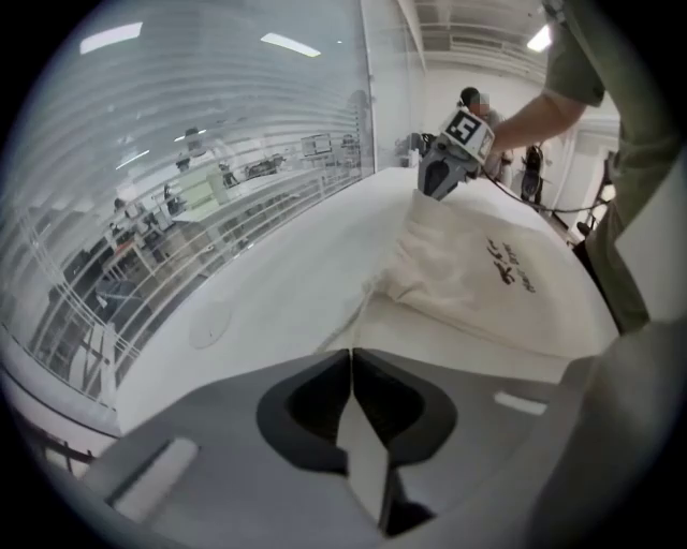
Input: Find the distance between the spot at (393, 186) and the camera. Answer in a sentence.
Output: The depth is 0.442 m.
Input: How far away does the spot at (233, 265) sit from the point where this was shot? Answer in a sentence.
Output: The depth is 0.207 m.
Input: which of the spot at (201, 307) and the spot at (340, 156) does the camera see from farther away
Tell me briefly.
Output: The spot at (340, 156), by depth.
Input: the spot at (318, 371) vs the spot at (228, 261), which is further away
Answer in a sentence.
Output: The spot at (228, 261) sits farther back.
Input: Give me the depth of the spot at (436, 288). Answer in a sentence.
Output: It's roughly 0.138 m from the lens.
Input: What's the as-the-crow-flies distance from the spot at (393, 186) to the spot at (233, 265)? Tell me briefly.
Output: Estimated: 0.462 m.
